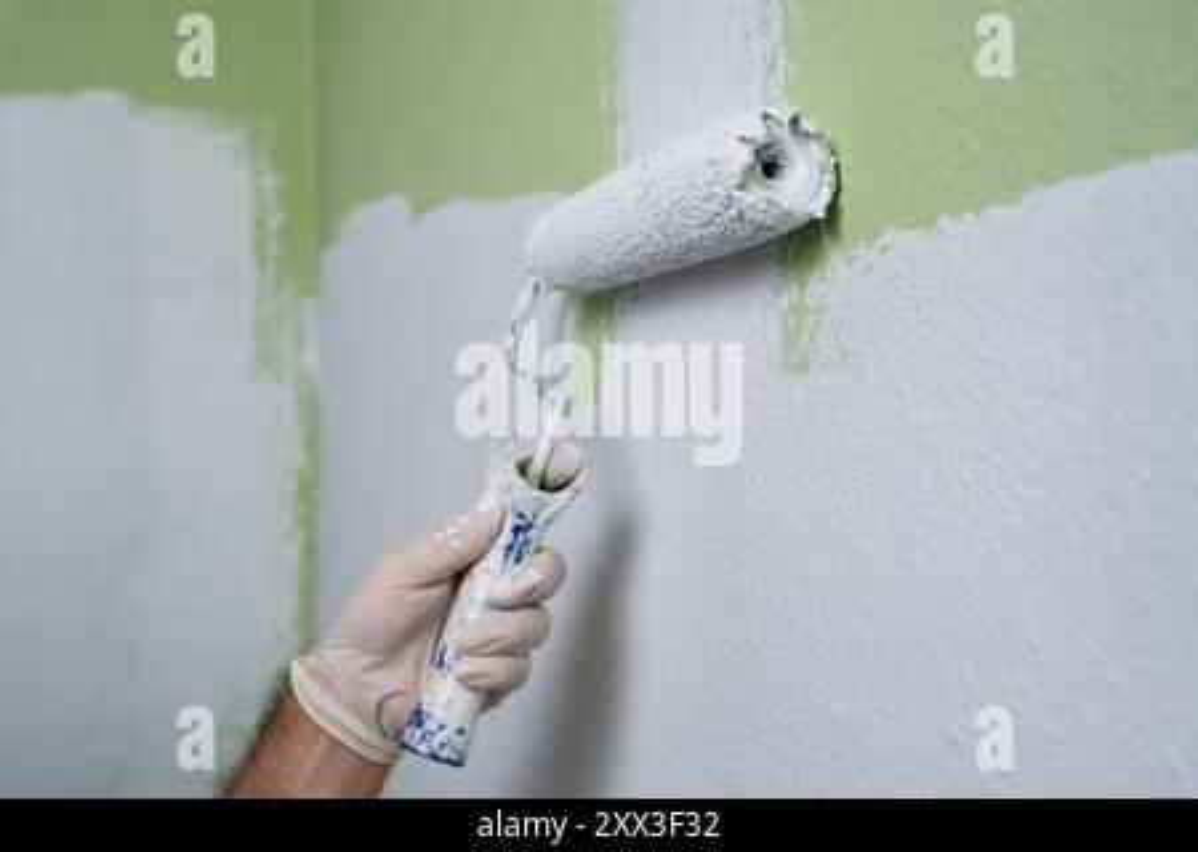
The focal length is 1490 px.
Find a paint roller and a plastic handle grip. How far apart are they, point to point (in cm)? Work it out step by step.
Paint roller: at (600, 256), depth: about 66.9 cm
Plastic handle grip: at (472, 600), depth: about 69.8 cm
Offset across the image: about 16.8 cm
Depth offset = 69.8 - 66.9 = 2.9 cm
Straight-line distance = sqrt(offset across the image^2 + depth offset^2) = sqrt(16.8^2 + 2.9^2) = 17.0 cm
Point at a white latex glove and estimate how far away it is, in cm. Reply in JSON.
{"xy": [413, 619], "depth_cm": 75.8}
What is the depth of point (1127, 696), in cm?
51.0
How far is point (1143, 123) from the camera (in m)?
0.504
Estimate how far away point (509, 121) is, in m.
0.835
